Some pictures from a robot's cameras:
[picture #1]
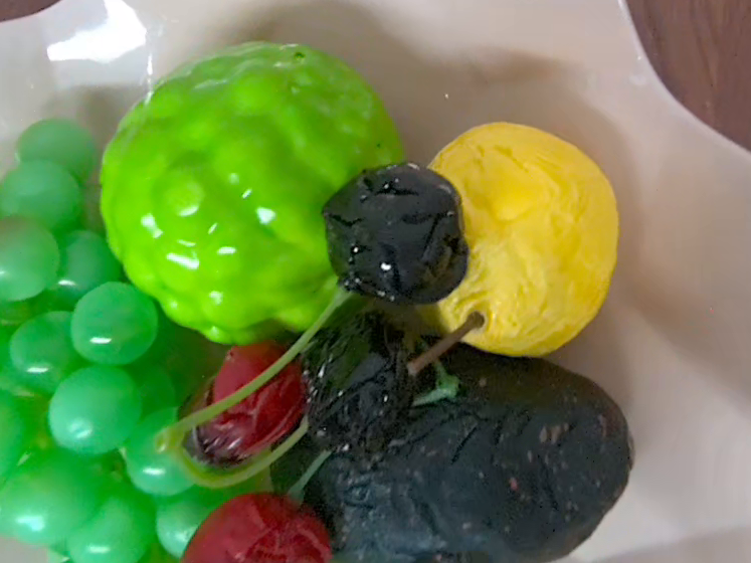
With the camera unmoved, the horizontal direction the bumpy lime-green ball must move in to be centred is right.
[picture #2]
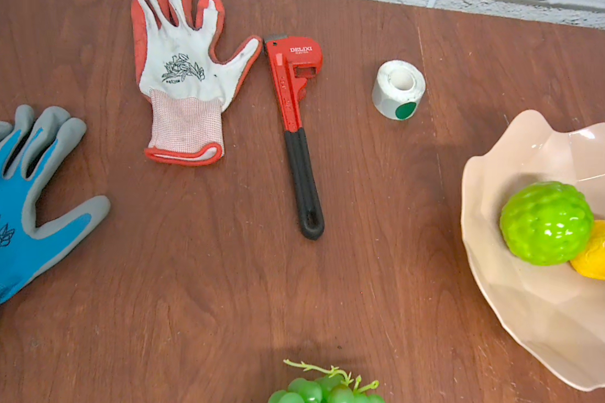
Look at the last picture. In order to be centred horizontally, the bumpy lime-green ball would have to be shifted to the left.
